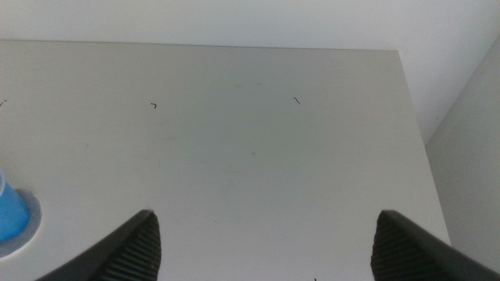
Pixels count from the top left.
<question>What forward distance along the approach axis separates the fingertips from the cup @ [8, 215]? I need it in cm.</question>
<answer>23.1</answer>
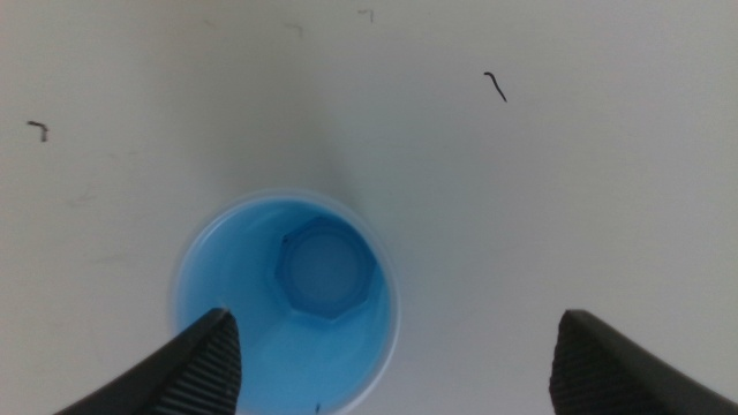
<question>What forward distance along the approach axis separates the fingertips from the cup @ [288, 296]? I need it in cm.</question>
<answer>11.4</answer>
